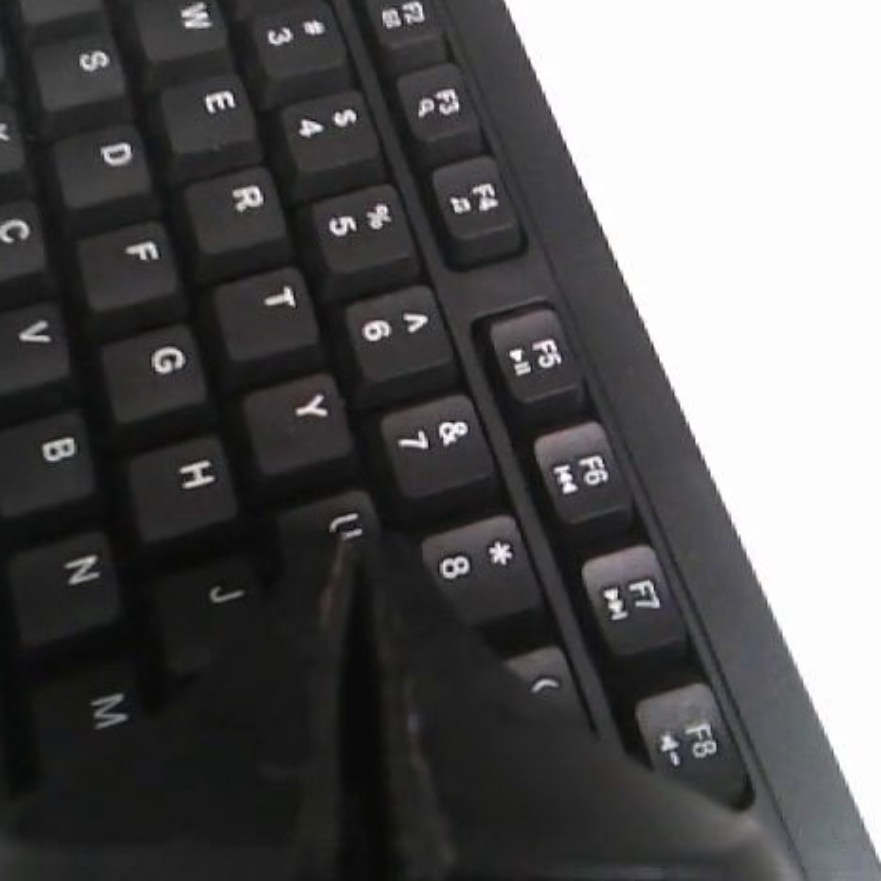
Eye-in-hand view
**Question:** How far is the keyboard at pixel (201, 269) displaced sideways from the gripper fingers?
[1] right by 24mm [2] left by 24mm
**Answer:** 2

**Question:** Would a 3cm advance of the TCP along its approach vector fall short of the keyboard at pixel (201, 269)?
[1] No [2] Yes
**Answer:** 2

